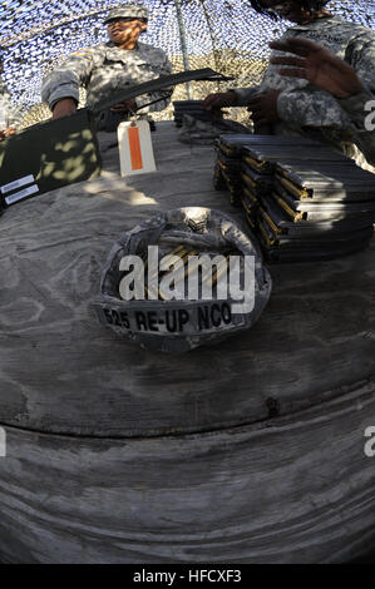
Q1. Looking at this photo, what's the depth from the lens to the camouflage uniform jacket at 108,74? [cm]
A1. 208.1

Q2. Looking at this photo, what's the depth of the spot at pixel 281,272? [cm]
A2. 102.5

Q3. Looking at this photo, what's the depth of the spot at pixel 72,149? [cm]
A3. 151.2

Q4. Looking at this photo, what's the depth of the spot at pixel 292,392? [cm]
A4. 79.1

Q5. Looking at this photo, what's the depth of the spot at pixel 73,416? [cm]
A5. 79.0

